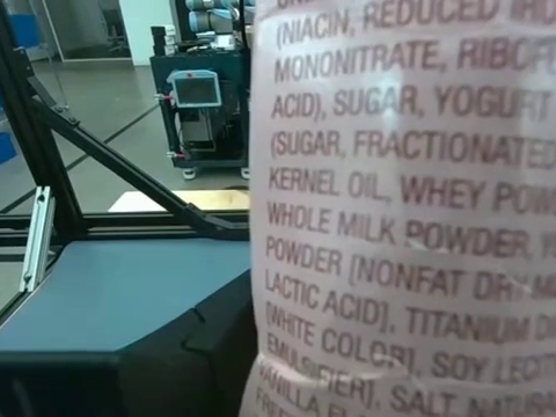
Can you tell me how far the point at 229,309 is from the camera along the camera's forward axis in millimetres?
73

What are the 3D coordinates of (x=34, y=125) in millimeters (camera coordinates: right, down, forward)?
(-337, -115, 543)

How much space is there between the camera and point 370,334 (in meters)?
0.05

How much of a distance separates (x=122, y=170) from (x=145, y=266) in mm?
146

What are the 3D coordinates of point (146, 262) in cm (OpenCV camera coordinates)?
(-19.3, 8.0, 56.9)

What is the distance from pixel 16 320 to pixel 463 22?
0.58 metres

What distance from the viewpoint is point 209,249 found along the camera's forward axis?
589mm

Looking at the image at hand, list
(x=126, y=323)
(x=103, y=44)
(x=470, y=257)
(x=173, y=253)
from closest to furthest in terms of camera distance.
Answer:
(x=470, y=257) → (x=126, y=323) → (x=173, y=253) → (x=103, y=44)

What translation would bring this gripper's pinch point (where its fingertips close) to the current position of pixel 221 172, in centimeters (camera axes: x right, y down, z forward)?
(-43.5, -29.4, 275.4)

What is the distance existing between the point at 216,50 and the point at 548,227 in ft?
9.52

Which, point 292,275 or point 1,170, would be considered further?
point 1,170

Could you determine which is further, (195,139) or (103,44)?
(103,44)

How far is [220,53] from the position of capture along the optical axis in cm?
262.6

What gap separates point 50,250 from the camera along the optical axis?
0.61 meters

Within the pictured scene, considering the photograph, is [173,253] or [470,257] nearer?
[470,257]

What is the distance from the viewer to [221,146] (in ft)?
9.78

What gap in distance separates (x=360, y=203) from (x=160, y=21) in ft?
17.22

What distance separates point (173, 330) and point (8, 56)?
581mm

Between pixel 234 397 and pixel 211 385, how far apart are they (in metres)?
0.01

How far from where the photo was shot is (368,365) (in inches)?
2.14

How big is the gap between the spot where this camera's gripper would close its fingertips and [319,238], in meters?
0.05

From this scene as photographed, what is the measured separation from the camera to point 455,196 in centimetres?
4.9

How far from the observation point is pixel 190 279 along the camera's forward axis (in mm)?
529

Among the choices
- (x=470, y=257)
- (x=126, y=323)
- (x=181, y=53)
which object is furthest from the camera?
(x=181, y=53)

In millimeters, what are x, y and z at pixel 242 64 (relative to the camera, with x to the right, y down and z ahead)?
(-243, -1020, 2664)

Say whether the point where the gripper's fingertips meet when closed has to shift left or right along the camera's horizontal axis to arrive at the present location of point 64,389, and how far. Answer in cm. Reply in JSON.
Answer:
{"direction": "left", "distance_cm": 4.0}

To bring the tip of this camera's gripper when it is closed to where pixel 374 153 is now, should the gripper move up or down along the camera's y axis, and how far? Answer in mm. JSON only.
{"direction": "up", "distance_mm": 27}
